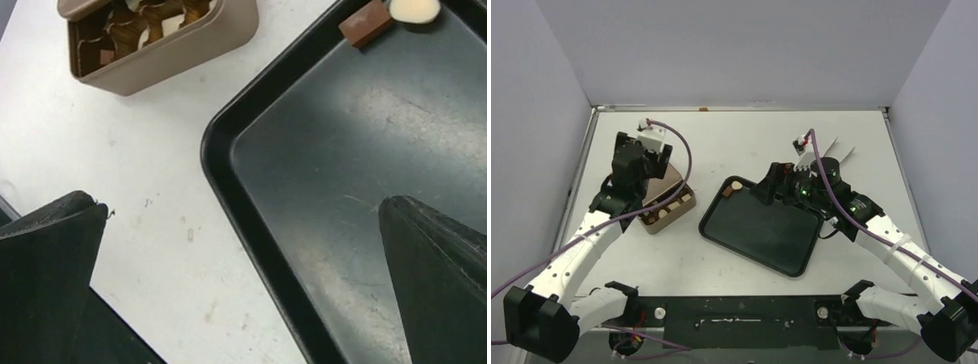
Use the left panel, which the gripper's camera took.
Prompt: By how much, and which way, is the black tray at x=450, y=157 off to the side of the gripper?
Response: It comes to 140 millimeters right.

